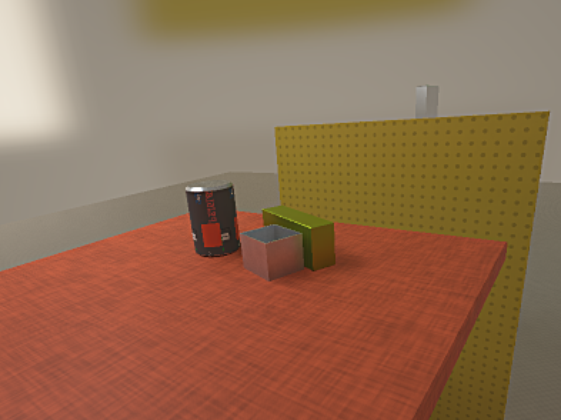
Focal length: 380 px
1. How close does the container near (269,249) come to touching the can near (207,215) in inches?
2.4in
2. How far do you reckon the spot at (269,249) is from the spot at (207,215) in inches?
5.5in
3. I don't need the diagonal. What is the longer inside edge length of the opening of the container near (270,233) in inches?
2.5in
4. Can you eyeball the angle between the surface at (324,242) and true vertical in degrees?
0 degrees
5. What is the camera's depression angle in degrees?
14 degrees
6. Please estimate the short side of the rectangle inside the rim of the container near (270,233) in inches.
2.2in
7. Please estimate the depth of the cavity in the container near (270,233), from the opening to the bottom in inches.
2.0in
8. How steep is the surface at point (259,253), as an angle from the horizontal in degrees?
90 degrees
